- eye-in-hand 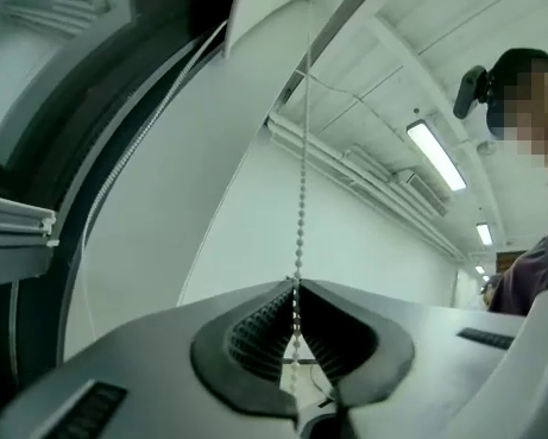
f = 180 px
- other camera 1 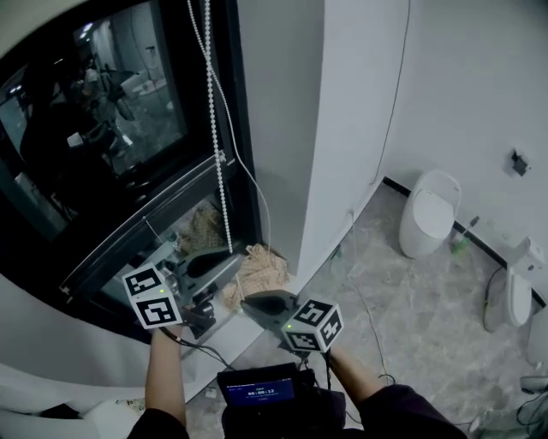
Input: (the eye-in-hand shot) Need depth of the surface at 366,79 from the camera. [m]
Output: ~1.06 metres
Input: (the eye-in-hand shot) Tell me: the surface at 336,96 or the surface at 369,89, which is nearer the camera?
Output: The surface at 369,89
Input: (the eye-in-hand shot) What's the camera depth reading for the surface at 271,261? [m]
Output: ~1.92 metres
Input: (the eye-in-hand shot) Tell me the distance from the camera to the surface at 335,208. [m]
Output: ~2.21 metres
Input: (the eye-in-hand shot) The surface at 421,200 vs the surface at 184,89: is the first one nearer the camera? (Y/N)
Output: N
